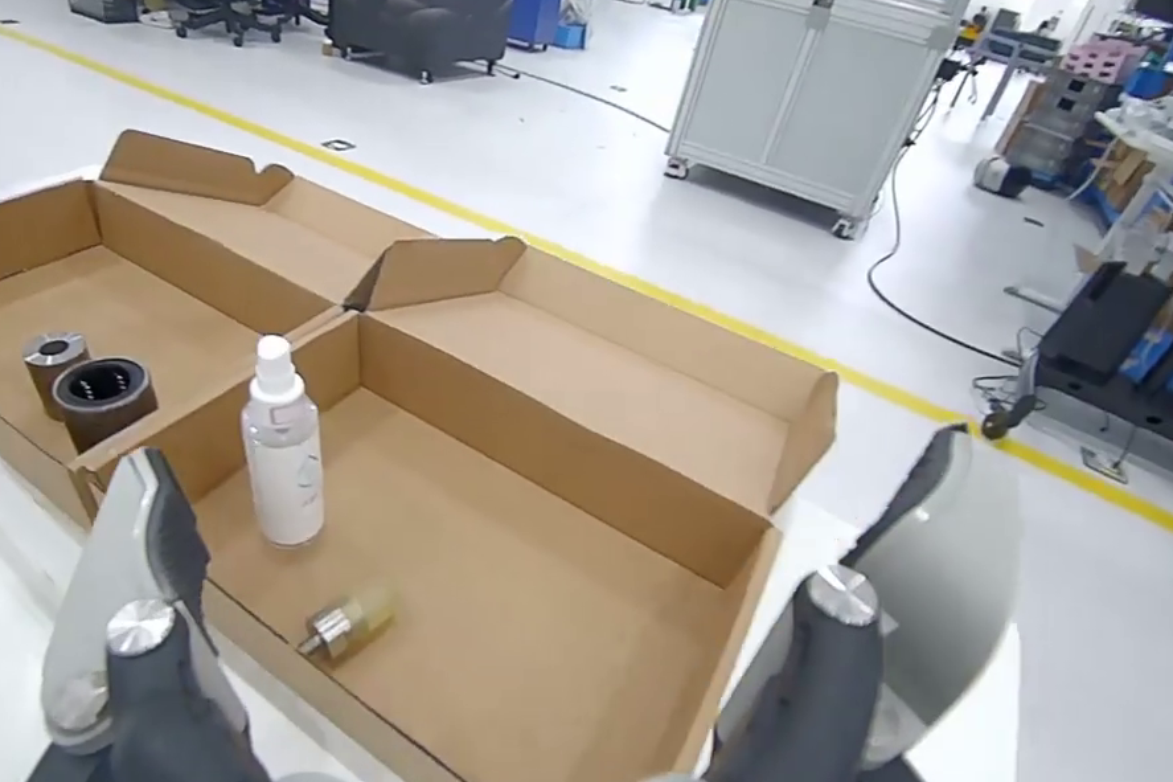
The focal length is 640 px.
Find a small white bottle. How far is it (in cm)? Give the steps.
Pixel: (279, 420)
Opposite edges: (243, 443), (319, 438)
Size in the image = √((319 − 243)² + (443 − 438)²) = 76 px
True size ≈ 3.8 cm
Distance from the camera = focal length × true size / size in the image = 640 × 3.8 / 76 = 32.0 cm
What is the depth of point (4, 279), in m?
0.54
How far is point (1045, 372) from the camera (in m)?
1.69
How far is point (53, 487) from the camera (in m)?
0.36
